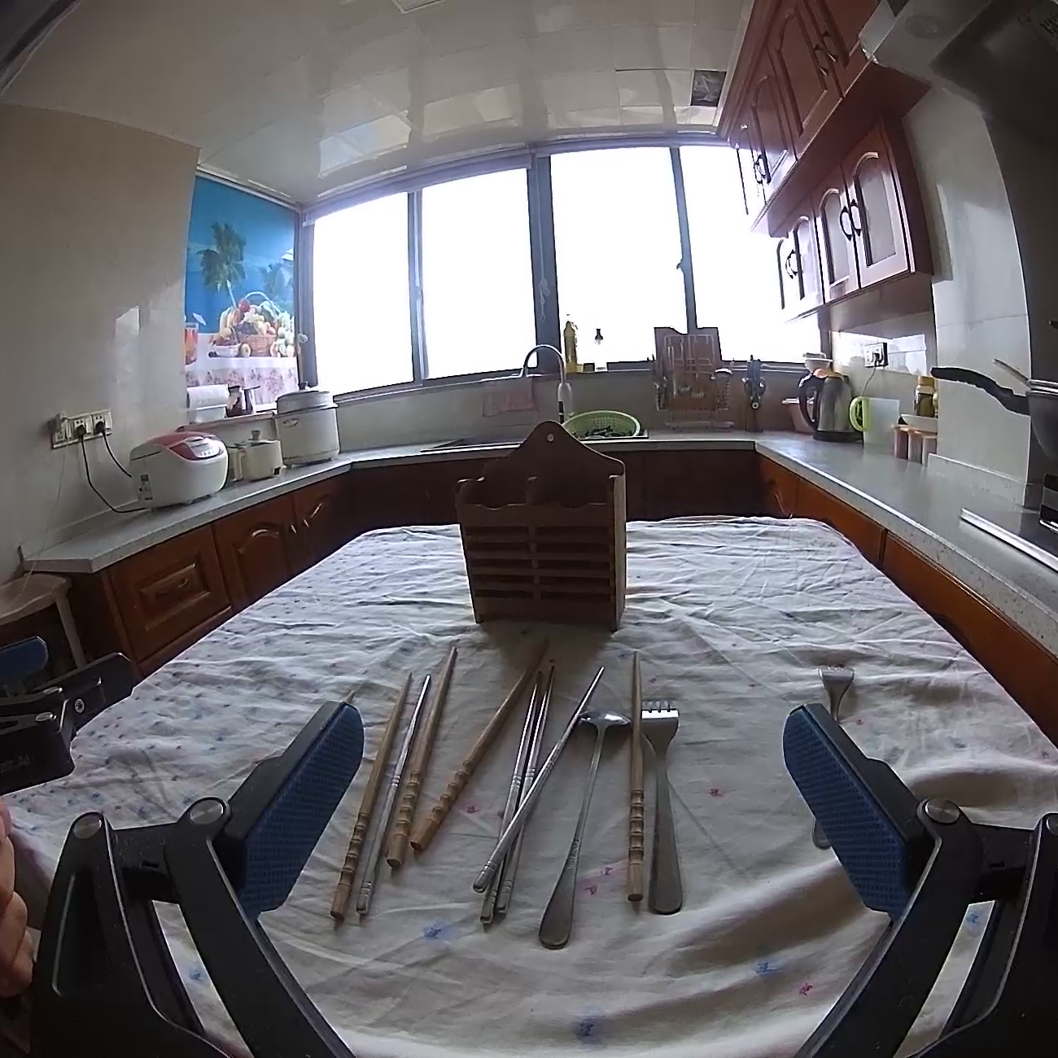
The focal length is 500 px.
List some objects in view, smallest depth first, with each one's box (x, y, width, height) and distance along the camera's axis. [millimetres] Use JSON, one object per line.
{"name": "silver spoon", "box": [539, 709, 91, 240], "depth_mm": 177}
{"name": "wooden chopstick", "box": [627, 652, 18, 251], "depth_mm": 191}
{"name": "wooden chopstick", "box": [386, 643, 71, 225], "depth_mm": 211}
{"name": "silver fork", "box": [641, 699, 42, 215], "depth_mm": 298}
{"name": "wooden chopstick", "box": [410, 639, 139, 213], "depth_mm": 299}
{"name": "silver spoon", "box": [811, 666, 44, 184], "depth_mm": 317}
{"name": "wooden utensil holder", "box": [456, 422, 170, 209], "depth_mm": 442}
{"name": "white rice cooker", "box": [129, 431, 99, 77], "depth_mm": 1085}
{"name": "electric kettle", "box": [798, 371, 63, 71], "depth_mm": 1471}
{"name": "white rice cooker", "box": [275, 390, 64, 76], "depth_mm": 1725}
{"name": "green plastic basket", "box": [563, 410, 79, 30], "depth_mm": 1879}

